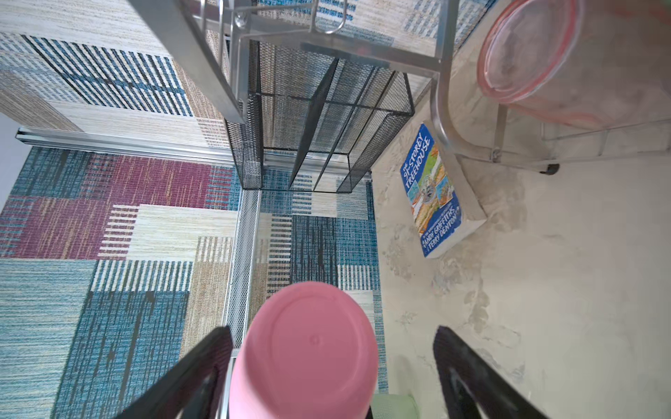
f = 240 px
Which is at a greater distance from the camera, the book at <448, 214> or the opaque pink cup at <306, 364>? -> The book is further.
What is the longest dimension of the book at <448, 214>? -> My estimate is 19.8 cm.
